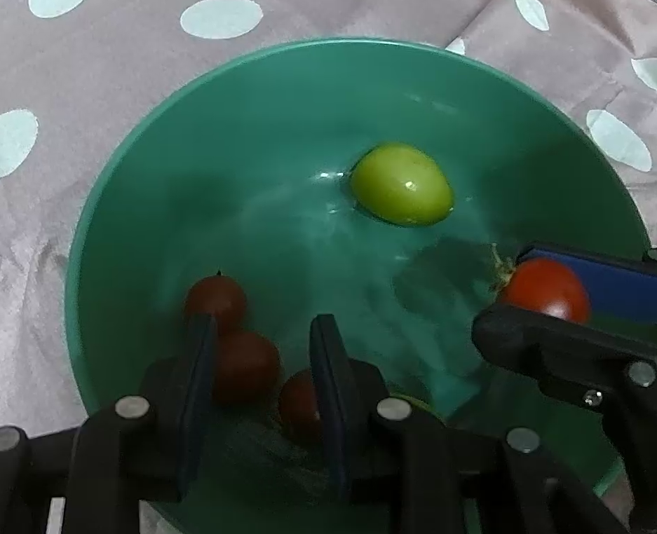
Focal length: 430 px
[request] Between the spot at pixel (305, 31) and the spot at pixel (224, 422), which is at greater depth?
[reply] the spot at pixel (305, 31)
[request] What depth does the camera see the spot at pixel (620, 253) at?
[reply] ~14.5 cm
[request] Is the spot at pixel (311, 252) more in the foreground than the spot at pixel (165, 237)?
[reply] no
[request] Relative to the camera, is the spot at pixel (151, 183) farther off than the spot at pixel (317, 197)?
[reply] no
